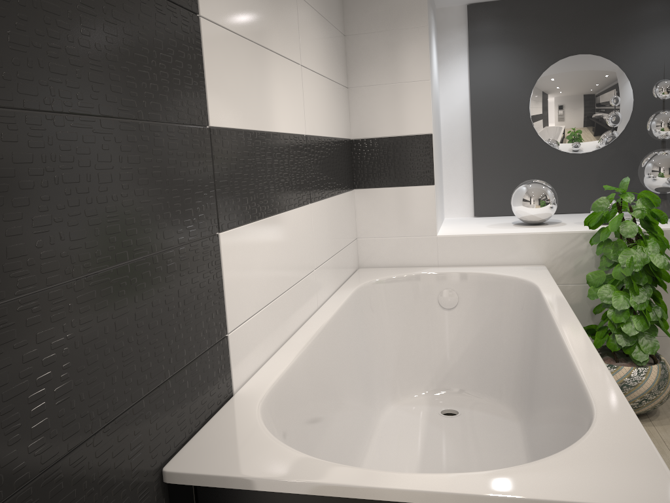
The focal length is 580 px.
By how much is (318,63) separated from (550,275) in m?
1.50

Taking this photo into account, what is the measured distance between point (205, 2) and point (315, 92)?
1.06 meters

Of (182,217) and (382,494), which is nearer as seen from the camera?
(382,494)

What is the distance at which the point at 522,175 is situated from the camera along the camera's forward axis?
383 cm

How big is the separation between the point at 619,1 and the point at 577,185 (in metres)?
1.14

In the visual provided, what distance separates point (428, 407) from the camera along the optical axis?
292 cm

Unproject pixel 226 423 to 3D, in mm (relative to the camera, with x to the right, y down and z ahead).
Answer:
(-266, 468, 1423)

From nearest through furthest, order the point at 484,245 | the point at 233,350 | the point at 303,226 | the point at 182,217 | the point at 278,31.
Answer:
the point at 182,217 → the point at 233,350 → the point at 278,31 → the point at 303,226 → the point at 484,245

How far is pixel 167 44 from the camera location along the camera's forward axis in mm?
1317

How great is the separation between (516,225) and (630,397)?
1.13 m

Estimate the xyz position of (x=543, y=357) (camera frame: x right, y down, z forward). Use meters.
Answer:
(0.82, 0.49, 2.28)

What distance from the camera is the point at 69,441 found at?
966 mm

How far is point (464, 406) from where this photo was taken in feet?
9.54

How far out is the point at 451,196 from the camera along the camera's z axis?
3.99 metres

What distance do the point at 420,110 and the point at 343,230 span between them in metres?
0.79

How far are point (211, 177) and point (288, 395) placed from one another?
0.71m

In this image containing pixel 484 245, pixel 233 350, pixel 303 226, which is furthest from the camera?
pixel 484 245

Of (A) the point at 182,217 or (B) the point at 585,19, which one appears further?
(B) the point at 585,19

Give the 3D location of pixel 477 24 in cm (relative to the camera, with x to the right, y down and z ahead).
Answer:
(93, -135, 377)

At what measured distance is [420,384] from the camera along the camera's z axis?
10.1ft

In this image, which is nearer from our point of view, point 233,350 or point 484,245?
point 233,350

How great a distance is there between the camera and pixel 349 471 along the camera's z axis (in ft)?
3.84

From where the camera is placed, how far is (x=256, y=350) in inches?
70.2
